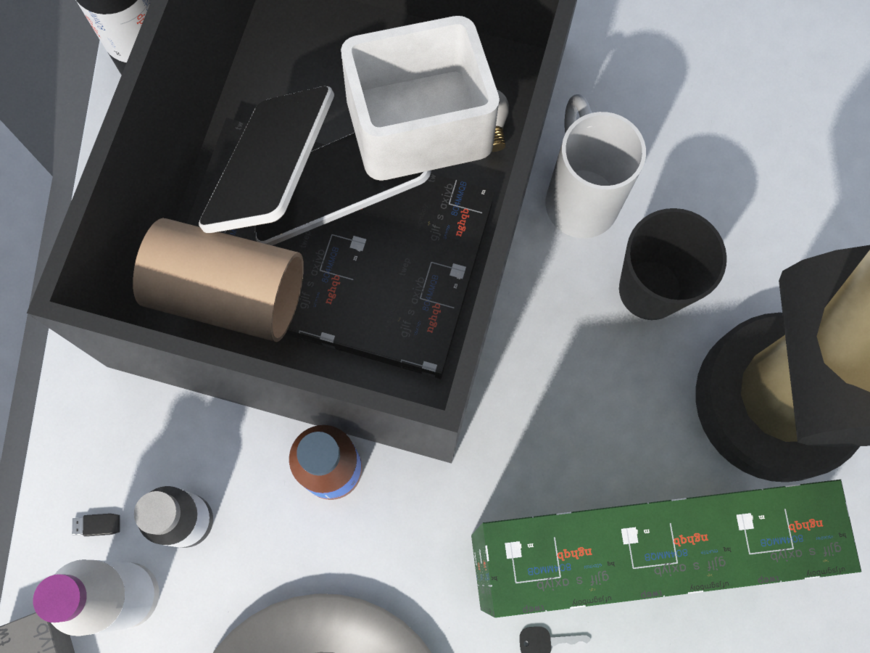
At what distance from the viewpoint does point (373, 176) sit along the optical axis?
745 millimetres

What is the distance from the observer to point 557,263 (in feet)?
2.773

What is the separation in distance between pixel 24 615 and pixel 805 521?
1.927 feet

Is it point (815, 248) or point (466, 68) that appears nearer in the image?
point (466, 68)

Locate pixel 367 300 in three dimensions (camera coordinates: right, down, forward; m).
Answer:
(-0.056, -0.022, 0.808)

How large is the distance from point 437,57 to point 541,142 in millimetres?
154

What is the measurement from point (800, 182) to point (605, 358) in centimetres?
24.2

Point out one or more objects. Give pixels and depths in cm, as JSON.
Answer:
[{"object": "bin", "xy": [417, 90], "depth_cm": 77.5}, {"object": "bottle", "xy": [173, 517], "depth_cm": 69.5}]

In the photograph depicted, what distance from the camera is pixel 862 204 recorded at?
861mm

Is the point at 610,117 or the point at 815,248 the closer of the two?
the point at 610,117

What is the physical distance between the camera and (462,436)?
80.7 centimetres

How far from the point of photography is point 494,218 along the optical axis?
0.852 metres

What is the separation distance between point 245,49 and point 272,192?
24.6 centimetres

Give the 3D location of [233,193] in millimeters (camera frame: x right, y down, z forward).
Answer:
(-151, -100, 731)

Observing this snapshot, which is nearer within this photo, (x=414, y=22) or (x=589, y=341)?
(x=589, y=341)

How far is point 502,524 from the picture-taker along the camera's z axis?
2.028 ft

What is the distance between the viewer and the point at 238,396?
76.6cm

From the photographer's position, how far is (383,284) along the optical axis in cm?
81.2
